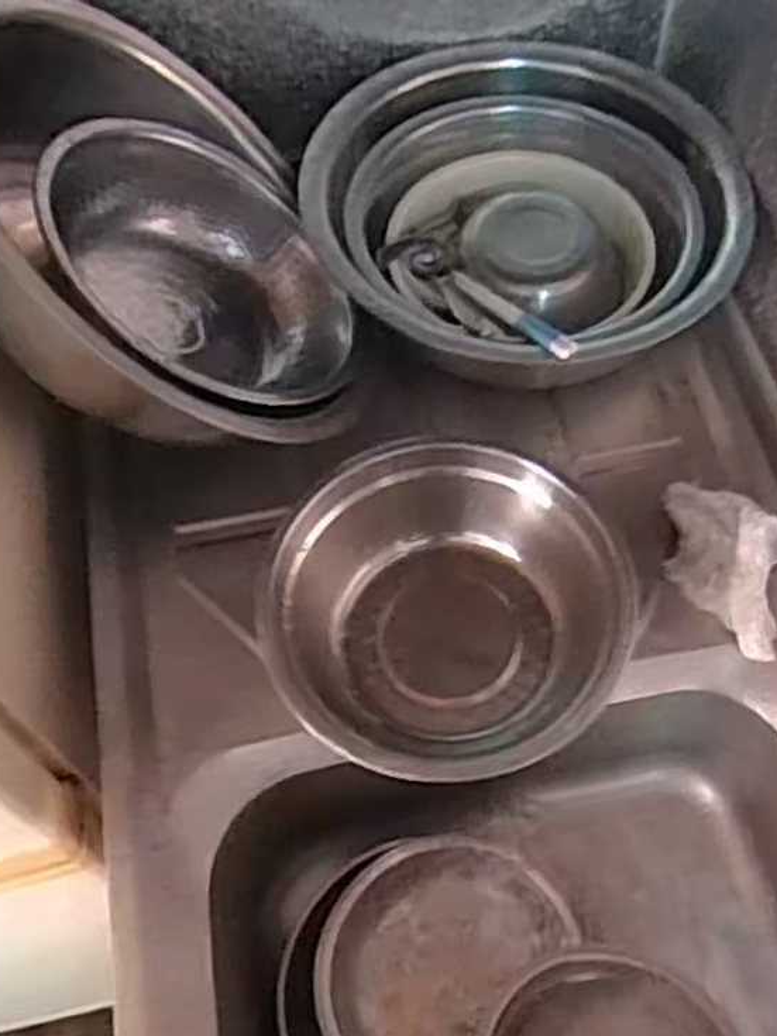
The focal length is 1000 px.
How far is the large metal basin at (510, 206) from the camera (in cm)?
78.0
